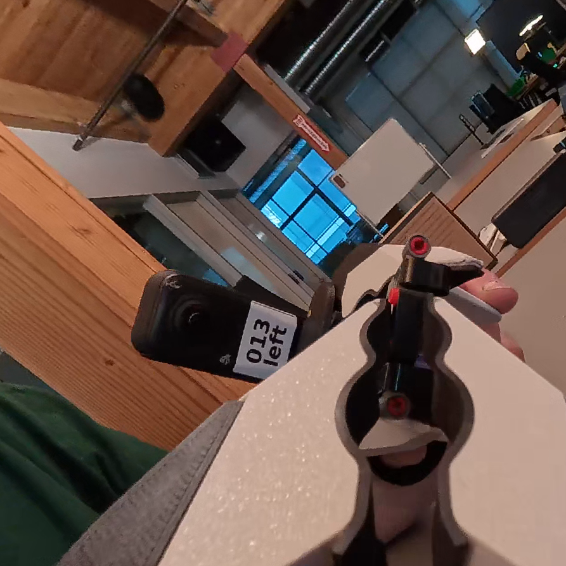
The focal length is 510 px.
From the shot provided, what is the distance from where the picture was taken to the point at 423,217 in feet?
2.415

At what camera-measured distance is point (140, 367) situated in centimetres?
75.3

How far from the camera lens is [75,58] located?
4659 mm

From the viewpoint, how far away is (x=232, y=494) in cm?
7.6

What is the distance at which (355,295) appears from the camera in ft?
0.735

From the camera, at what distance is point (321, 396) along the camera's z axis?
9.4cm

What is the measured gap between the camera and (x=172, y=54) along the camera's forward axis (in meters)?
5.383

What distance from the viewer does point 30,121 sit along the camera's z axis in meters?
4.221
